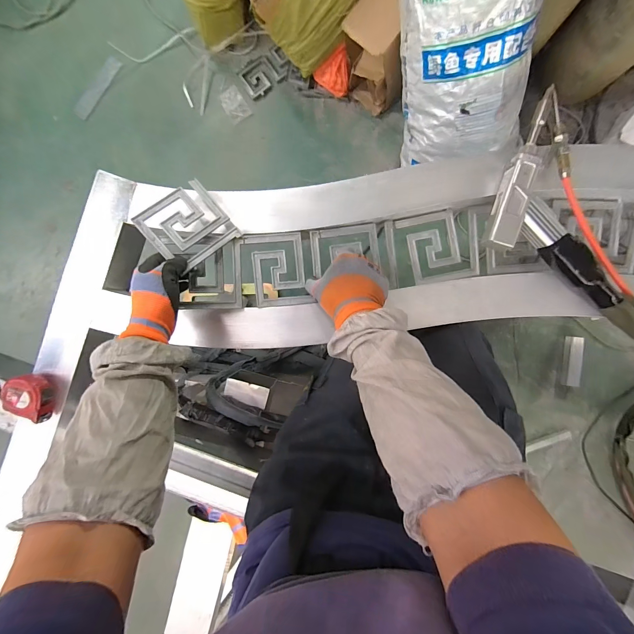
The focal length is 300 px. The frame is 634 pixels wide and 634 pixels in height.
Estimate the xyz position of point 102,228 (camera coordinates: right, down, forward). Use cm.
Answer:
(-35.9, -14.9, 49.6)

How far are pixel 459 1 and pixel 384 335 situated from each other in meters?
0.729

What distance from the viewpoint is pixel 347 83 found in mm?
971

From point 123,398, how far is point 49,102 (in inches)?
53.34

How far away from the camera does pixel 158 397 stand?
13.92 inches

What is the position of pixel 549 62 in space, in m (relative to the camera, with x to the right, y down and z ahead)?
(0.717, -0.787, 0.913)

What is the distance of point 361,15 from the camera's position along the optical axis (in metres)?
0.830

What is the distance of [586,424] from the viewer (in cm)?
99.1

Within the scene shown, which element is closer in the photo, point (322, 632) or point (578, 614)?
point (578, 614)

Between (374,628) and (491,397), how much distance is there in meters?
0.320

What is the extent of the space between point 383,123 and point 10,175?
1339mm

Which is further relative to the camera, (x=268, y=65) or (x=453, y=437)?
(x=268, y=65)

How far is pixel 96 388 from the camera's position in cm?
32.5

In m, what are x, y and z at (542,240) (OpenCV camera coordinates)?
(0.332, -0.113, 0.436)

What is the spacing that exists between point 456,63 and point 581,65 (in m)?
0.497

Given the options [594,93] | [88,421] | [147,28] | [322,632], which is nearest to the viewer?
[322,632]

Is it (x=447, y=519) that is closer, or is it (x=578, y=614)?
(x=578, y=614)

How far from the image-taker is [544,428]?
1012mm

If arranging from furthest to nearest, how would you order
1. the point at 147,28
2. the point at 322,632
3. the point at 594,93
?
the point at 147,28 → the point at 594,93 → the point at 322,632

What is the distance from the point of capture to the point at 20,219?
3.664 ft

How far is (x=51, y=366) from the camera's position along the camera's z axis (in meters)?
0.512

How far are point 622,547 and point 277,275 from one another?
1450 millimetres

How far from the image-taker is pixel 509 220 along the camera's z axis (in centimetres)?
43.5
